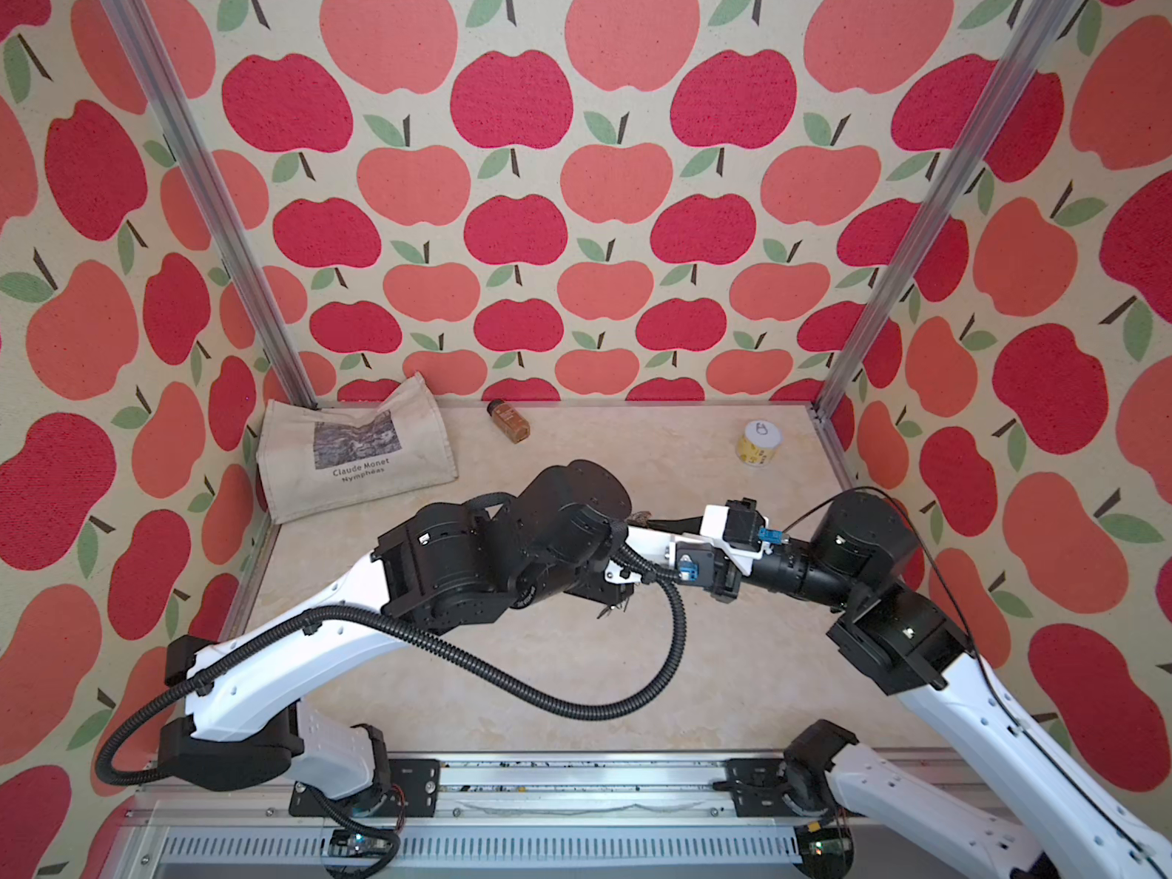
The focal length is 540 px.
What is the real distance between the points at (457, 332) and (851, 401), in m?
0.868
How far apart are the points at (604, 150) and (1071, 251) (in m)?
0.648
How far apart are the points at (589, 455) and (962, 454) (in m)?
0.640
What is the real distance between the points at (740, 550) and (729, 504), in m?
0.073
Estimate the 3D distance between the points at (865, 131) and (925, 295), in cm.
30.6
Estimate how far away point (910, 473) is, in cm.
98.5
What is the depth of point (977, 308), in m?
0.839
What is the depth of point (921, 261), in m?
0.967
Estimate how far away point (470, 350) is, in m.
1.178
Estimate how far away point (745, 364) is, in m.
1.203
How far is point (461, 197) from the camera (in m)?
0.941
